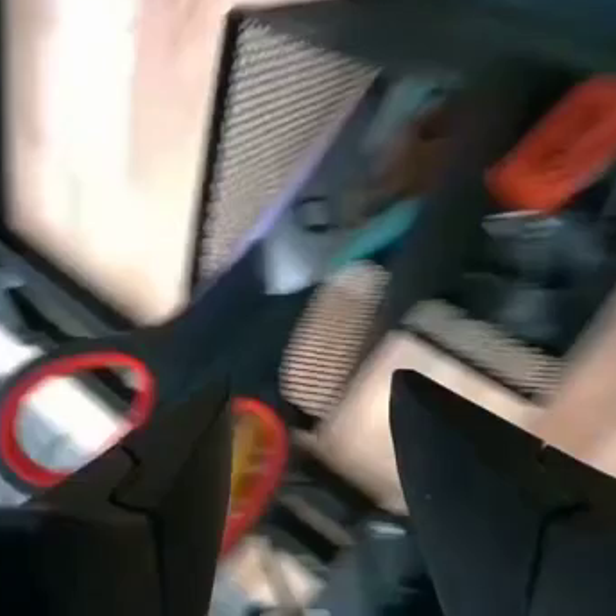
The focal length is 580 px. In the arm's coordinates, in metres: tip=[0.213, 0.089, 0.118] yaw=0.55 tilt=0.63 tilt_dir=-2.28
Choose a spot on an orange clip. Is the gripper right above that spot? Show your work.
Orange clip: pixel (573, 122)
Going straight down, the gripper lands at: (493, 214)
Gap right in the image ≈ 0.015 m
Gap up in the image ≈ 0.031 m
Image right, in the arm's axes = (cos(yaw), sin(yaw)) = (cos(0.55), sin(0.55)) = (0.853, 0.523)
Image up, in the arm's axes = (-sin(yaw), cos(yaw)) = (-0.523, 0.853)
Move = gap right × image right + gap up × image up = 0.015 × (0.853, 0.523) + 0.031 × (-0.523, 0.853) = (-0.003, 0.034) m
New position = tip + move = (0.213, 0.089) + (-0.003, 0.034) = (0.210, 0.123) m
Distance to move = √((-0.003)² + 0.034²) = 0.034 m
Lined up (within 0.02 m)? 0.034 ≥ 0.02, so no
